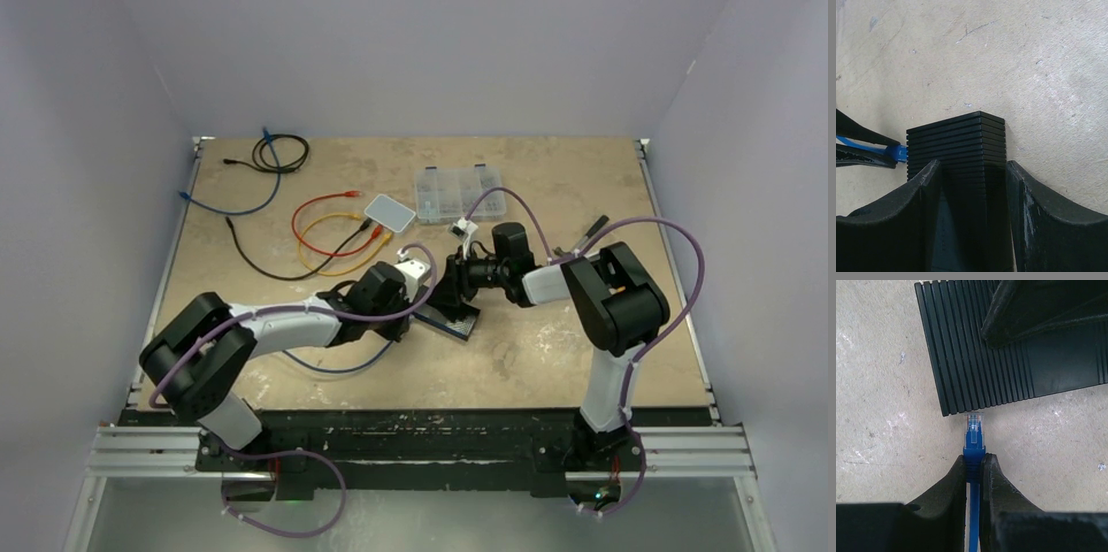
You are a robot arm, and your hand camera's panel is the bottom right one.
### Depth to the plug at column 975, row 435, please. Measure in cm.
It's 13.9 centimetres away.

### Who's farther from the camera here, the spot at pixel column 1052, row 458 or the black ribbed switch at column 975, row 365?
The spot at pixel column 1052, row 458, I'd say.

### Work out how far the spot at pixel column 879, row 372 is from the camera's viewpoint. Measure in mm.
Somewhere near 147 millimetres.

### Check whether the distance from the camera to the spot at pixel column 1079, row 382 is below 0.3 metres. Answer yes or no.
Yes.

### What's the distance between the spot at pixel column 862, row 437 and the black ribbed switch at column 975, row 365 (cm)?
approx 8.3 centimetres

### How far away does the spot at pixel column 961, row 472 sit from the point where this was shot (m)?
0.109 metres from the camera.

